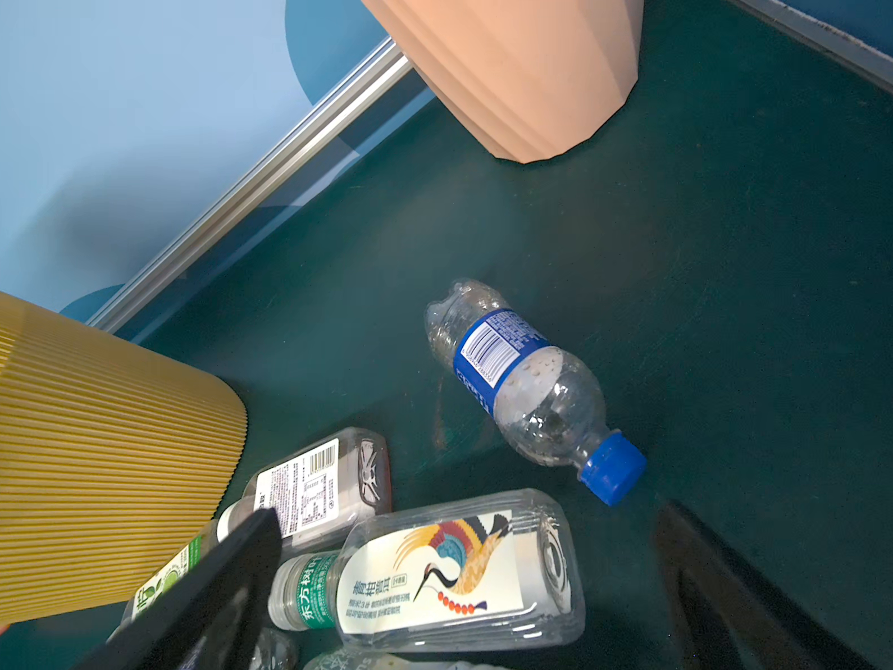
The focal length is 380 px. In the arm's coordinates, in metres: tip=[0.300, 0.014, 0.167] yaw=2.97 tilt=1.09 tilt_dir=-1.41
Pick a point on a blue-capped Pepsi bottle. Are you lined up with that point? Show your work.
Blue-capped Pepsi bottle: at (531, 382)
Going straight down, the gripper lands at: (597, 534)
Offset right in the image ≈ -0.010 m
Offset up in the image ≈ 0.067 m
Image right, in the arm's axes = (cos(yaw), sin(yaw)) = (cos(2.97), sin(2.97)) = (-0.985, 0.171)
Image up, in the arm's axes = (-sin(yaw), cos(yaw)) = (-0.171, -0.985)
Move = offset right × image right + offset up × image up = -0.010 × (-0.985, 0.171) + 0.067 × (-0.171, -0.985) = (-0.002, -0.068) m
New position = tip + move = (0.300, 0.014) + (-0.002, -0.068) = (0.298, -0.054) m
Length of the move = √((-0.002)² + (-0.068)²) = 0.068 m
Lined up (within 0.02 m)? 0.068 ≥ 0.02, so no
